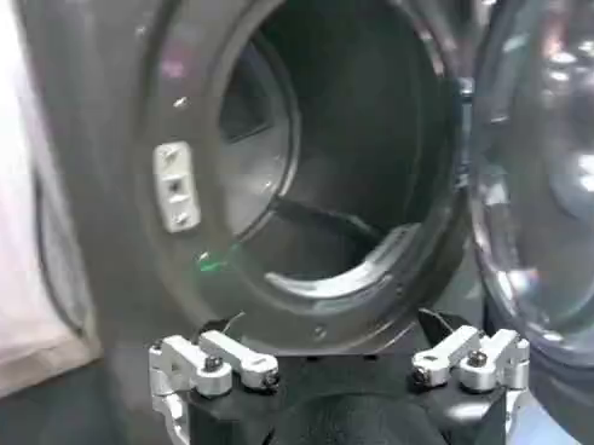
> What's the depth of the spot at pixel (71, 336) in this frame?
1.201 meters
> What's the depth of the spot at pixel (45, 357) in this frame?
1.162 meters
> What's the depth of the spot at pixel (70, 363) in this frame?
1.162 meters
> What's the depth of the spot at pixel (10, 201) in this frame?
1.141 meters
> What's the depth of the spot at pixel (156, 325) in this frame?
0.426 meters
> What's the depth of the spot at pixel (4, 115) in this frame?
1.109 meters
